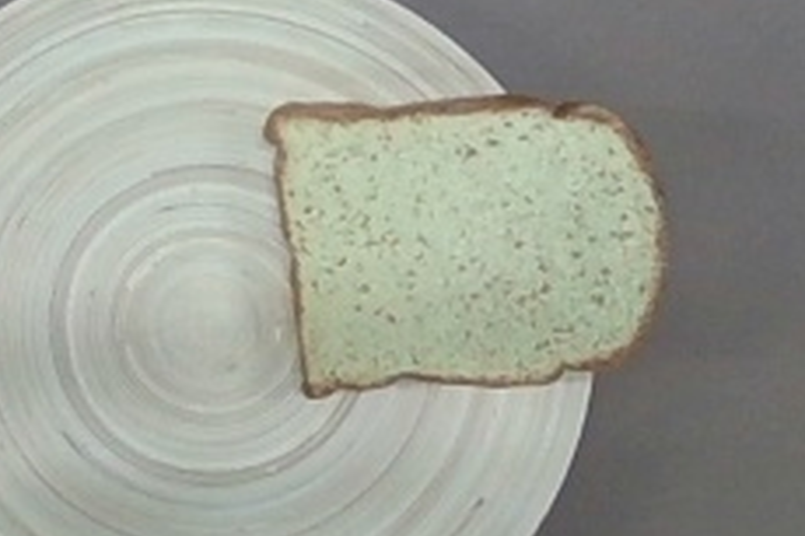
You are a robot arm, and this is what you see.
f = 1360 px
Input: Is the bread located at column 477, row 243 slimmer than 9.6 cm? Write 1 for yes and 0 for no.
Output: 0
Input: Left or right: which way does the plate located at column 85, row 446 travel to reach the bread located at column 477, row 243 in this shot?
Output: Right
Input: The bread located at column 477, row 243 remains still. In the picture, must the plate located at column 85, row 446 travel down or up to get to it?
Output: Up
